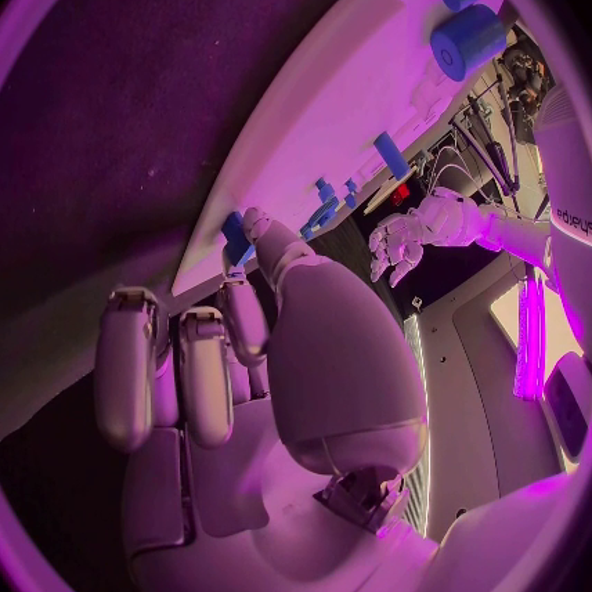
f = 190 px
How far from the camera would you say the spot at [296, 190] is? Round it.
Roughly 12 cm.
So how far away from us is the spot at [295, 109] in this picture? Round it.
Roughly 6 cm.
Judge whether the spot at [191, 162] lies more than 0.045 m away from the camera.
Yes.
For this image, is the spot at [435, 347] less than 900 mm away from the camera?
No.
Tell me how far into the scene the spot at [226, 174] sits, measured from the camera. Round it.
Roughly 8 cm.
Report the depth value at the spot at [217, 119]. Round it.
Roughly 6 cm.
